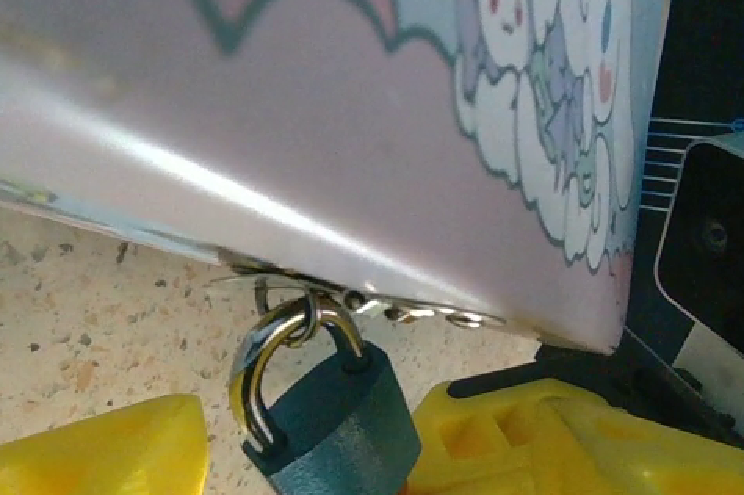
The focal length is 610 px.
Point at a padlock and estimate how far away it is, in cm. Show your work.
Position in the image: (334, 447)
Edge pixels: (254, 465), (391, 365)
Size in the image = sqrt((391 - 254)^2 + (465 - 365)^2) = 170 px
Physical size: about 2.5 cm
Depth = focal length * physical size / size in the image = 610 * 2.5 / 170 = 9.0 cm
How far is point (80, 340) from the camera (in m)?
0.115
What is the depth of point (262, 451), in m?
0.087
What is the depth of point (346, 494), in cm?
9.1
